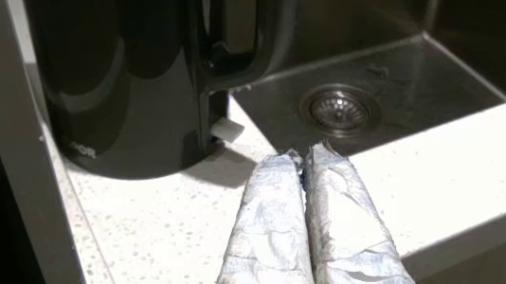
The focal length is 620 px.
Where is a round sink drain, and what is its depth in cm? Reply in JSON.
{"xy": [339, 109], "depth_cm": 87.6}
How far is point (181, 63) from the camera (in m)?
0.395
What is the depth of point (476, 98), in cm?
90.5
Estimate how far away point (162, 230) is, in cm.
41.8
